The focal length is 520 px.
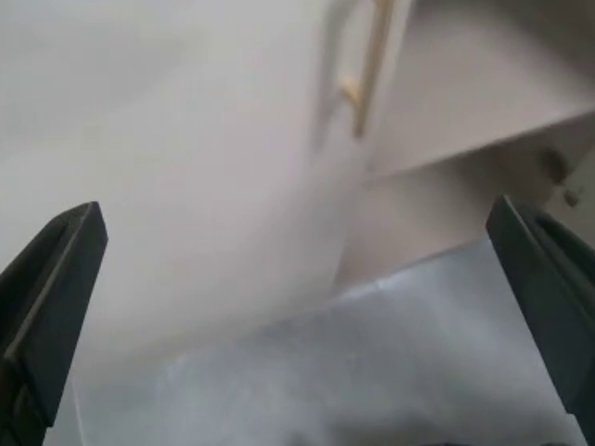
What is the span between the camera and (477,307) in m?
1.072

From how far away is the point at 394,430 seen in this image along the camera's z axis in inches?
37.02

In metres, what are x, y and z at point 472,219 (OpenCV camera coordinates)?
(0.337, -0.005, 1.033)

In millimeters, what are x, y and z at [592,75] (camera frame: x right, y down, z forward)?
(386, -193, 712)

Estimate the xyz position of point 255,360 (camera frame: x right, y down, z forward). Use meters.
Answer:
(-0.082, 0.260, 0.967)

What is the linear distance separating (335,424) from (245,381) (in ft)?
0.589

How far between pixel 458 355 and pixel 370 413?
0.212 metres

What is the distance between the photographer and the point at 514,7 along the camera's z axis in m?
0.757

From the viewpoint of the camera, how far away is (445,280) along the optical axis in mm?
1093

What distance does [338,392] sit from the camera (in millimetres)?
959

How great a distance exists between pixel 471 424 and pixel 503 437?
0.061 meters

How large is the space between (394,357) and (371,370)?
0.052 meters

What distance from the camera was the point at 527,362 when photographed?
1.031 meters

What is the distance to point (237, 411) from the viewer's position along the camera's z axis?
919mm

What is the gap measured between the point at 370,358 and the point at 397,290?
6.16 inches

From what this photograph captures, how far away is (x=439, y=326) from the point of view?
1.044 meters

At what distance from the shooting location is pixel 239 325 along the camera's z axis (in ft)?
2.537

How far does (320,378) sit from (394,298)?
0.226 metres
